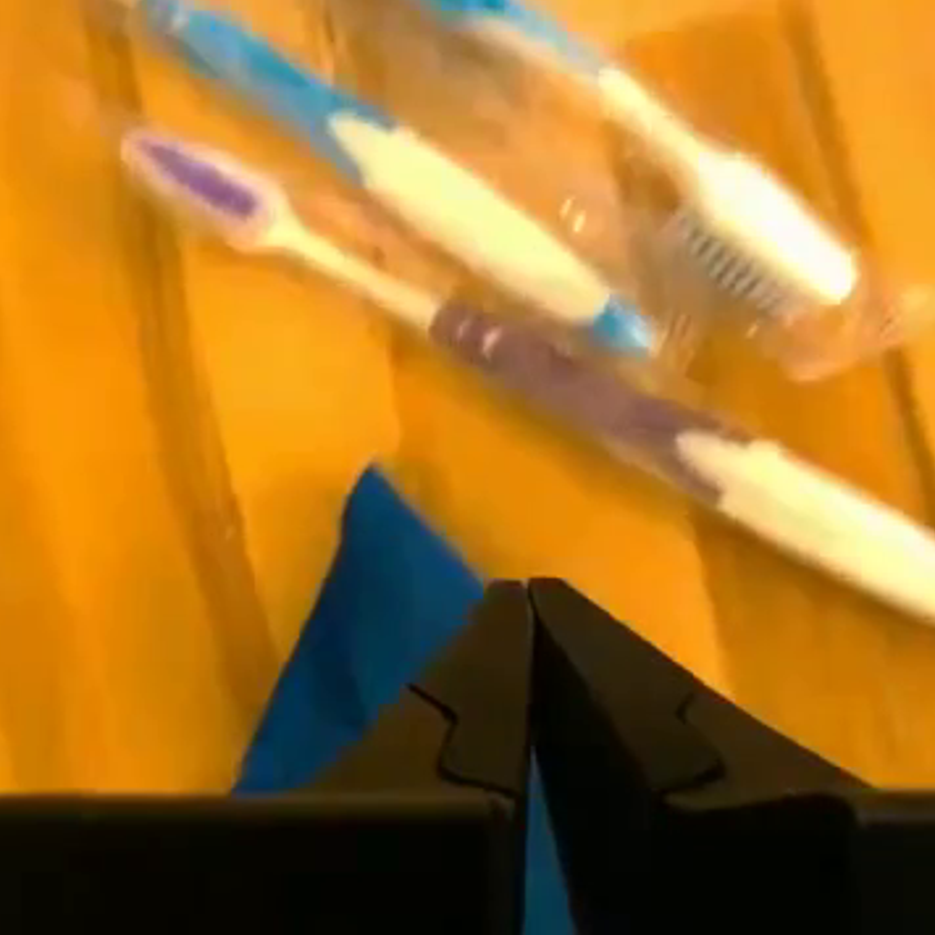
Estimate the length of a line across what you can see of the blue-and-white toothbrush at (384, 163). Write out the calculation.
Physical span ≈ 1.3 cm
Endpoints: (366, 189), (409, 129)
Span in pixels = √((409 − 366)² + (189 − 129)²) = 74 px
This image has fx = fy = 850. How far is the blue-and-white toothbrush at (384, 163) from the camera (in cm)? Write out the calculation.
Depth = focal length × physical span / span in pixels = 850 × 1.3 / 74 = 14.9 cm
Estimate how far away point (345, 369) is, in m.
0.165
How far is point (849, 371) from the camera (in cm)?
14.6
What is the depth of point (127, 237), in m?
0.173
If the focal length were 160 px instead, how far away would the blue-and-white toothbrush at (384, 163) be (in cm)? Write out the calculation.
Depth = focal length × physical span / span in pixels = 160 × 1.3 / 74 = 2.8 cm
